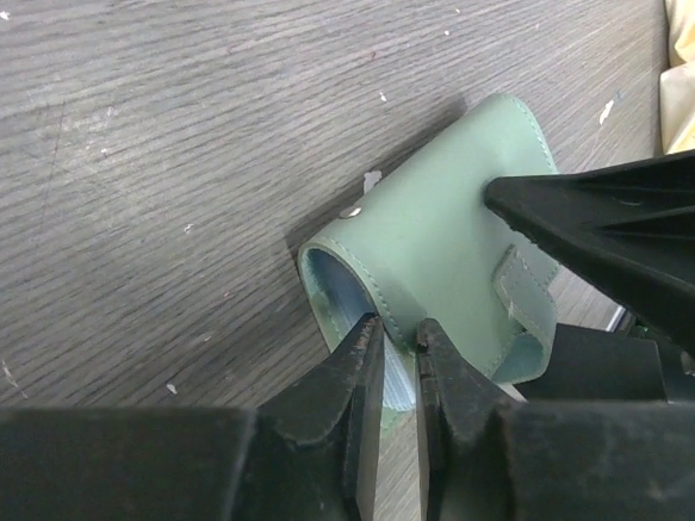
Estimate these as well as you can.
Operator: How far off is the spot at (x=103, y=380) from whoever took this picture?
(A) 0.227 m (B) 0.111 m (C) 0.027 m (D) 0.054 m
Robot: B
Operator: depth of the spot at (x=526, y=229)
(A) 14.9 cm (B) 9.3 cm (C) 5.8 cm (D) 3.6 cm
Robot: A
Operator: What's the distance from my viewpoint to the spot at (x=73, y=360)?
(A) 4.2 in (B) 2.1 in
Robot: A
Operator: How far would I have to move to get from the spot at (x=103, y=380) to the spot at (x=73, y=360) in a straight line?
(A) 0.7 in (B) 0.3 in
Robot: B
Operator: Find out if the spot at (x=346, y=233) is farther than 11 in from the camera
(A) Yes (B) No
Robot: B
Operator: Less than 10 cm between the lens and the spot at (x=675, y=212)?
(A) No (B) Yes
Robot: A
